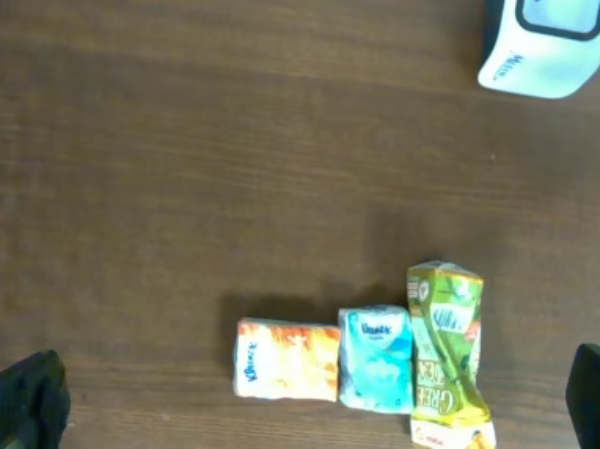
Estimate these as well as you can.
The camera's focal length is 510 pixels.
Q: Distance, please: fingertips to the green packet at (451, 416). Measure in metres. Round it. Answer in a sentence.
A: The separation between the fingertips and the green packet at (451, 416) measures 0.29 metres.
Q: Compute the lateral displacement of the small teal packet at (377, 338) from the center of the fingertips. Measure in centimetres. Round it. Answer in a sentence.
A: The side-to-side move that centers the gripper on the small teal packet at (377, 338) is 4 centimetres right.
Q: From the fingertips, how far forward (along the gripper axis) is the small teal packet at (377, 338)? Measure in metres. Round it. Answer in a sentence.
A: In the pointing direction, the distance still to close between the jaws and the small teal packet at (377, 338) is 0.22 metres.
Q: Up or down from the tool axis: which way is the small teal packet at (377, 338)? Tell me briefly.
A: Move the gripper down.
